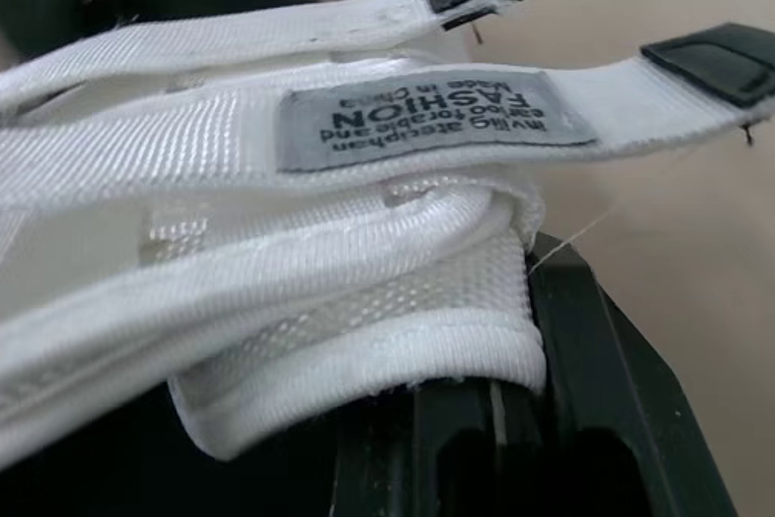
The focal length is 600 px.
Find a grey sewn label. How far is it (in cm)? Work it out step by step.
Pixel: (433, 123)
Opposite edges: (276, 130), (563, 102)
Apparent span = √((563 - 276)² + (130 - 102)²) = 288 px
True span ≈ 3.6 cm
Distance = focal length × true span / apparent span = 600 × 3.6 / 288 = 7.5 cm
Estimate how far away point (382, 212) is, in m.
0.065
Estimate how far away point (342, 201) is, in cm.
6.5
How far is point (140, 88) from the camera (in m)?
0.086
